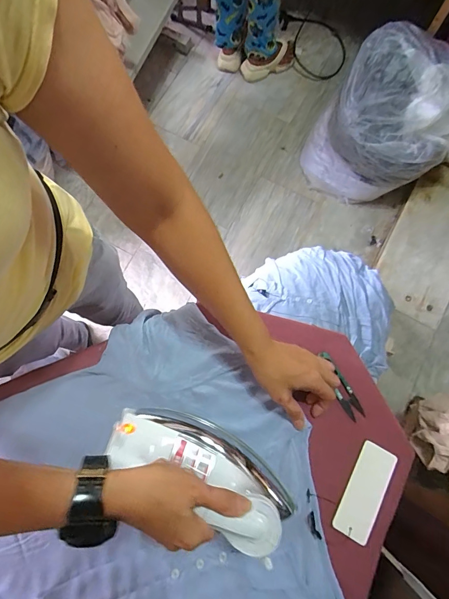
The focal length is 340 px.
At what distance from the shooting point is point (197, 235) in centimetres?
36.3

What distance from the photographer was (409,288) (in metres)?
1.39

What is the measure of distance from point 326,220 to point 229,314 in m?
1.19

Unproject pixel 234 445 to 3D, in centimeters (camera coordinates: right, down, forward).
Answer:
(1.0, 18.6, 43.9)

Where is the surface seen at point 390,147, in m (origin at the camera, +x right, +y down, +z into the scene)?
(0.559, -0.520, 1.185)

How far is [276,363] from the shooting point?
0.44 meters

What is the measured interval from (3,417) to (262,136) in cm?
140.2

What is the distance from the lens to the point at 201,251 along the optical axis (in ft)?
1.22

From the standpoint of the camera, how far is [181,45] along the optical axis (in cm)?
155.0

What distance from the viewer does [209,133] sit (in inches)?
61.99

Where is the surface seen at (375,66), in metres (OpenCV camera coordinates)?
(0.517, -0.807, 1.189)

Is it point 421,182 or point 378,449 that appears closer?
point 378,449

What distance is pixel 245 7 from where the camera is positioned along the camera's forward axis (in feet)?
4.29

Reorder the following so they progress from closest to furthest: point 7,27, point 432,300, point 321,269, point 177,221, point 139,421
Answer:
point 7,27 → point 177,221 → point 139,421 → point 321,269 → point 432,300

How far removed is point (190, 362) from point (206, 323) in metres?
0.06

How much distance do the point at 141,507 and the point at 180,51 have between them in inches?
74.03

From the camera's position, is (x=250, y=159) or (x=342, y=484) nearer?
(x=342, y=484)

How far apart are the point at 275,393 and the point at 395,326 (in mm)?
1085

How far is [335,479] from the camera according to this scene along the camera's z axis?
0.48 m

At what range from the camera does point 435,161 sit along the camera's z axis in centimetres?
118.8

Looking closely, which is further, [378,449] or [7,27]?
[378,449]

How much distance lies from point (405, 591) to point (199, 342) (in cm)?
37.3

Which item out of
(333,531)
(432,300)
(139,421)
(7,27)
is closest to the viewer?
(7,27)
